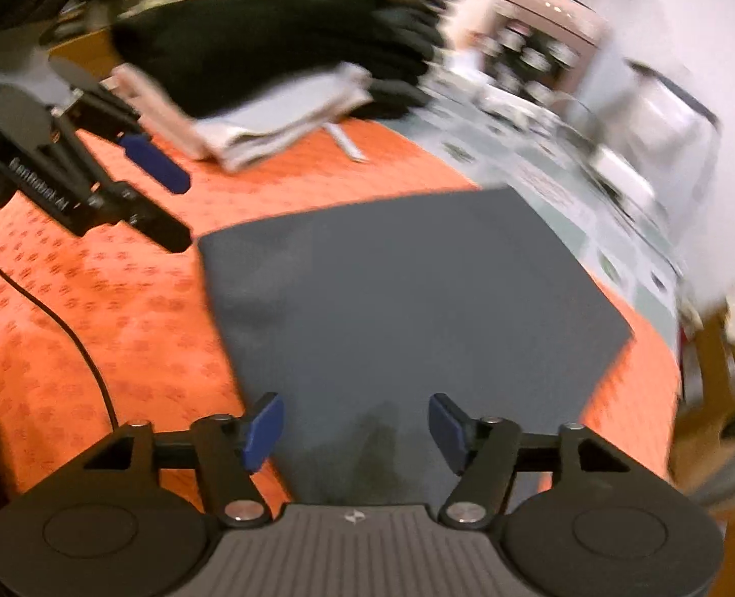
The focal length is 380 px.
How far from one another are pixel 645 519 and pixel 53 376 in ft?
0.981

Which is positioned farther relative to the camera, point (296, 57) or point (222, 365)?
point (296, 57)

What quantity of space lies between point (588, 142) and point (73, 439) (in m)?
1.128

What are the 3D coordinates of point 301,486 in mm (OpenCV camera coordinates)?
(-36, 103, 186)

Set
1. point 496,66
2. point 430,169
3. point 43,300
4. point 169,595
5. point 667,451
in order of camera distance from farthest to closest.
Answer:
point 496,66 > point 430,169 > point 667,451 > point 43,300 > point 169,595

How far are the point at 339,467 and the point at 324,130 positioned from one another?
0.414 m

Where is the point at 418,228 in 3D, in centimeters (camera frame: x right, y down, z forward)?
(4.4, -6.1, 32.1)

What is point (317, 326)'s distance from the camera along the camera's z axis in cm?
24.2

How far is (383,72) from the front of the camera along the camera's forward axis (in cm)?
49.0

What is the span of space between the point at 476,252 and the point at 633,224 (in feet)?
1.720

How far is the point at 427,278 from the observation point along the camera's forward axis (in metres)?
0.292

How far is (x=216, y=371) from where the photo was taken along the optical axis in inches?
9.05

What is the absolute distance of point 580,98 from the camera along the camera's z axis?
0.833 metres

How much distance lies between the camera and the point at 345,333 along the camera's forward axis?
244 mm

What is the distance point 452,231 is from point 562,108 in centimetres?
67.6

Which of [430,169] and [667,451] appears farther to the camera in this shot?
[430,169]

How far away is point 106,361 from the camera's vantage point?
0.683ft

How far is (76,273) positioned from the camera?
24.0cm

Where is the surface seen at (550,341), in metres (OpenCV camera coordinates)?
(0.155, 0.035, 0.292)

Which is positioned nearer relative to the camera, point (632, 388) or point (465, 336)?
point (465, 336)

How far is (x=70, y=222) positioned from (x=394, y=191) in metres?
0.336

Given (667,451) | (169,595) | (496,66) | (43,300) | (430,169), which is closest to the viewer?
(169,595)

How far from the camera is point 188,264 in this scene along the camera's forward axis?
0.277 metres
